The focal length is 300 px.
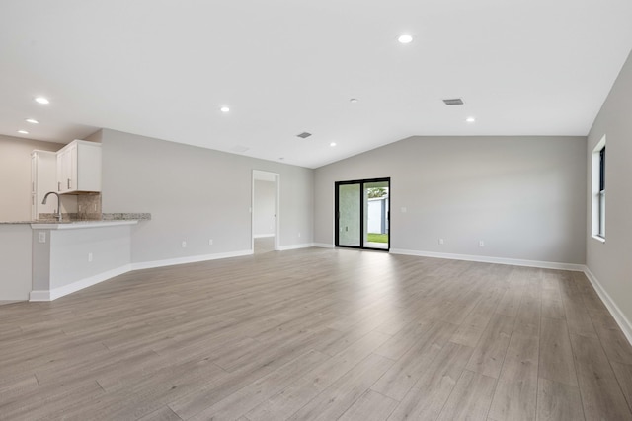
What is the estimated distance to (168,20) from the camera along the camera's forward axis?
2.69 m

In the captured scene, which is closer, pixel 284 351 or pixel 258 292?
pixel 284 351

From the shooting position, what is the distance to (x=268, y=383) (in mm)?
1924

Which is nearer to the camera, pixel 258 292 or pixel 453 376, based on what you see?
pixel 453 376

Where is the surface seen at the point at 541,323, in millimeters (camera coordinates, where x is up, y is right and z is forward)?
(-1128, 2241, 3016)

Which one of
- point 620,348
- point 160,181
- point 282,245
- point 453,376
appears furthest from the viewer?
point 282,245

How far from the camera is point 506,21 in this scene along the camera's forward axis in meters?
2.61

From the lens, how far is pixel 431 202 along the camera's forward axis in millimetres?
7359

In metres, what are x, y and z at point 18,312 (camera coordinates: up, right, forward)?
(-1.10, -3.21, 3.28)

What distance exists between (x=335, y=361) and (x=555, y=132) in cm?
614

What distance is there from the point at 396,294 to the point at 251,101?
3506 mm

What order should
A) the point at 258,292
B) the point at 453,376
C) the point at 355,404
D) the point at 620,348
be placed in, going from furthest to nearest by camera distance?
the point at 258,292, the point at 620,348, the point at 453,376, the point at 355,404

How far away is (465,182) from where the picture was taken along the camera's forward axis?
687 centimetres

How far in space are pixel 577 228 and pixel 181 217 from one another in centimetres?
779

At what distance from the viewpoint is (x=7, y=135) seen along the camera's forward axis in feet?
19.1

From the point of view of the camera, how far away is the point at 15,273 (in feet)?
12.1

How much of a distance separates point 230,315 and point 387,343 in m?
1.64

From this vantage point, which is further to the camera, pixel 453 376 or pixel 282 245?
pixel 282 245

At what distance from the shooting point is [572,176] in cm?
578

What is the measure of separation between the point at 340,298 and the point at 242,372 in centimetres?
196

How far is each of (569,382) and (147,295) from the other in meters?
4.29

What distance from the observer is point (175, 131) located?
571 cm

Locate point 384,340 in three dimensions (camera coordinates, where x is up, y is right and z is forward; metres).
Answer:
(-1.11, 0.58, 2.58)
